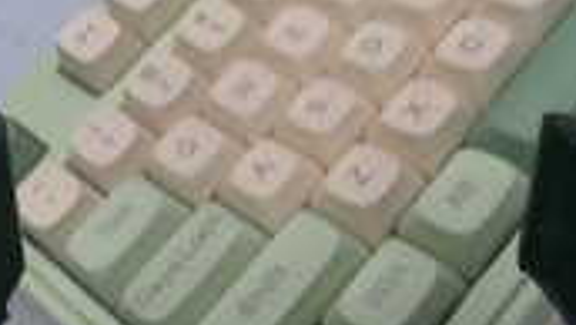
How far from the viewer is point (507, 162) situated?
14.4cm

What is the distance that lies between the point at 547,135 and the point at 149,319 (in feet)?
0.26

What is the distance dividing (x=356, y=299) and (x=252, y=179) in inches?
1.41

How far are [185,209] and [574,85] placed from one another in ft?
0.27

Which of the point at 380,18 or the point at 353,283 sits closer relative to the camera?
the point at 353,283

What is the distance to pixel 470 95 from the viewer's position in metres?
0.15

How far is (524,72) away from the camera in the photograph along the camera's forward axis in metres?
0.15

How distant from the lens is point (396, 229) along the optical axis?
5.68 inches

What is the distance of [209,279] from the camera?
142 mm

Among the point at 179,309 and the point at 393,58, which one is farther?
the point at 393,58

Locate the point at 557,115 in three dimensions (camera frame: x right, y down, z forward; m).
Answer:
(0.037, -0.006, 0.104)

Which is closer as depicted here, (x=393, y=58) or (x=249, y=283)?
(x=249, y=283)

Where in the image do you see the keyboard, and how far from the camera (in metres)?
[363, 25], 0.175 metres

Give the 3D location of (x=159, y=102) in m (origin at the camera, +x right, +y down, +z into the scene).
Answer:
(-0.030, -0.014, 0.168)

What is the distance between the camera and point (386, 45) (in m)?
0.16

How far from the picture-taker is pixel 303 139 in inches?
6.18

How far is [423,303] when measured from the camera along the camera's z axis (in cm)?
12.8

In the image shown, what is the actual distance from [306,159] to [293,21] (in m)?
0.04
